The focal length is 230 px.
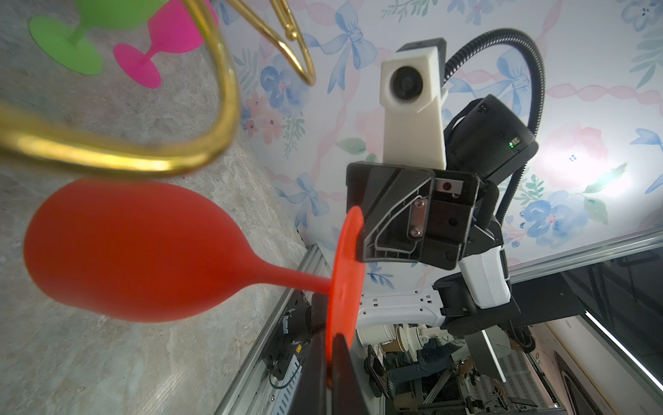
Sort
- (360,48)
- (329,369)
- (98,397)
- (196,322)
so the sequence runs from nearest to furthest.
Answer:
(329,369) → (98,397) → (196,322) → (360,48)

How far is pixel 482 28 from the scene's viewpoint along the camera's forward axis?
0.539 meters

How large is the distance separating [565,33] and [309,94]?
22.64 inches

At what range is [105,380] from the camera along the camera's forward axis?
248mm

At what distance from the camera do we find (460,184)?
17.5 cm

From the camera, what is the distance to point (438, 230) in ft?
0.612

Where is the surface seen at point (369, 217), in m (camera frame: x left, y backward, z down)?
(-0.023, -0.142, 0.006)

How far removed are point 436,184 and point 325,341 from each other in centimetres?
14.2

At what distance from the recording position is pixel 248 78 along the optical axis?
2.277ft

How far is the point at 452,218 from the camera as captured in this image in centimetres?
18.4

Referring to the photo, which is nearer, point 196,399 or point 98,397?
point 98,397

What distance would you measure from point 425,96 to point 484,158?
10.7 centimetres

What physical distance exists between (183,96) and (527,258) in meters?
0.969

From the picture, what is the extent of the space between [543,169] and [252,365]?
776 millimetres

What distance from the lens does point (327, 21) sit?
23.90 inches

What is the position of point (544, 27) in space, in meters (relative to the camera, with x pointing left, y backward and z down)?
(-0.449, -0.513, -0.354)

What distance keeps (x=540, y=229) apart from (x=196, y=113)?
2.990 ft

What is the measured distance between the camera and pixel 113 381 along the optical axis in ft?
0.830

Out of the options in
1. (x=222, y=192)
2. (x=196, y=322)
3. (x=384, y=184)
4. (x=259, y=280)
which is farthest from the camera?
(x=222, y=192)

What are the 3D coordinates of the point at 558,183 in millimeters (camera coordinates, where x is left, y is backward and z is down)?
(-565, -596, -56)

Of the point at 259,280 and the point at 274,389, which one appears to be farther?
the point at 274,389

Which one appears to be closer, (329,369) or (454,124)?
(329,369)

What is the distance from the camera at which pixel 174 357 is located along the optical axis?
1.028ft
